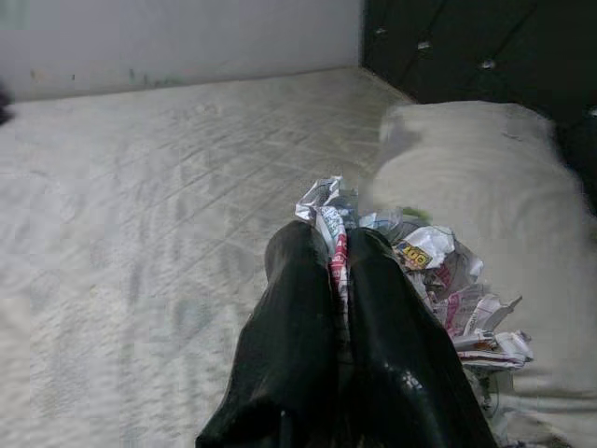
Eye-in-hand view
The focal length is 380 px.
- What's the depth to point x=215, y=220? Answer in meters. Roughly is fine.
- The camera is 0.69 m from point x=215, y=220.
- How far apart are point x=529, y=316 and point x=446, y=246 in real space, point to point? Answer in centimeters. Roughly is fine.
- They're about 37 cm apart.
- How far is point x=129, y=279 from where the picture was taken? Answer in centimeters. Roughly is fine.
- Maybe 58 cm.
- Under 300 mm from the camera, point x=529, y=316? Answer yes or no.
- no
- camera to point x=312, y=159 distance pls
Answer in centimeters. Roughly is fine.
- Approximately 87 cm.
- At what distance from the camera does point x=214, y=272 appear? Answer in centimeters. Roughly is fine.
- Depth: 59 cm.
